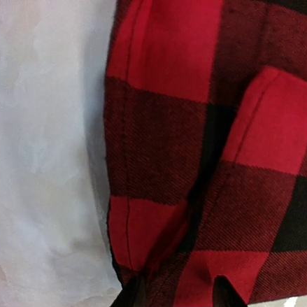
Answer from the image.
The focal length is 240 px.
> How far do you have to raise or lower the gripper, in its own frame, to point straight at the shirt at (270, 175) in cm?
Up: 5 centimetres
> Determine the left-right offset of the shirt at (270, 175) from the fingertips. [cm]
Right: 4 centimetres
> Robot self-check: advance 3 centimetres in gripper direction; still short of the shirt at (270, 175)?
No
